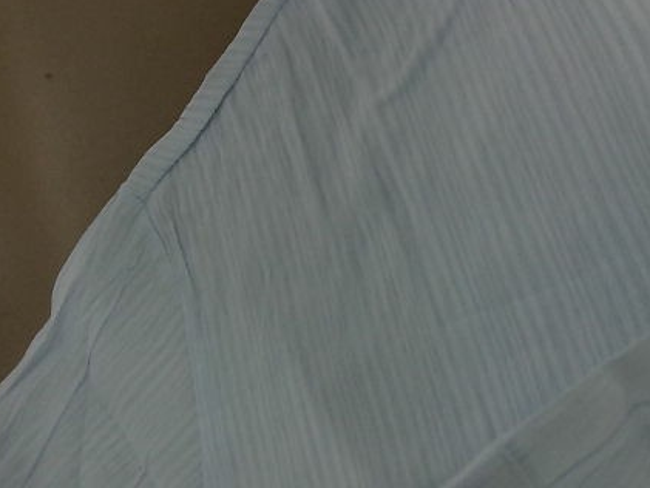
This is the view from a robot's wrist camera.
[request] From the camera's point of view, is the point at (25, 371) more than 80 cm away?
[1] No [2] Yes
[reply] [1]
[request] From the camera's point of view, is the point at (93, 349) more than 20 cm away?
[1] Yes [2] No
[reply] [1]
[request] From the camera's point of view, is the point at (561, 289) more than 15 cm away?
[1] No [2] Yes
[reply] [2]
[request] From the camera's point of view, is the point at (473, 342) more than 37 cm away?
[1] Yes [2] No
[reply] [2]
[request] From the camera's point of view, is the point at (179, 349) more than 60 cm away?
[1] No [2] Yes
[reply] [1]
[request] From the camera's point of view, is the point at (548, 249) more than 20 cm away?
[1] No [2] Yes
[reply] [2]
